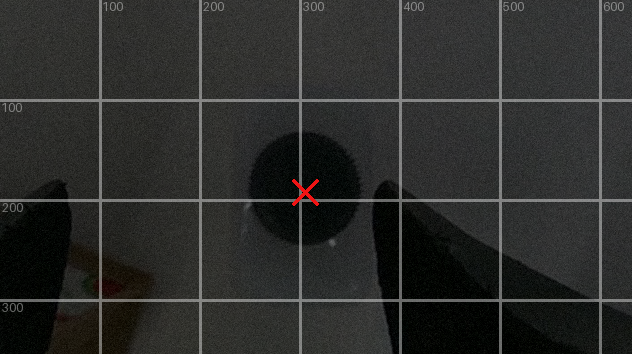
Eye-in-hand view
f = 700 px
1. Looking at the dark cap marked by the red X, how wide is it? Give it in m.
0.034
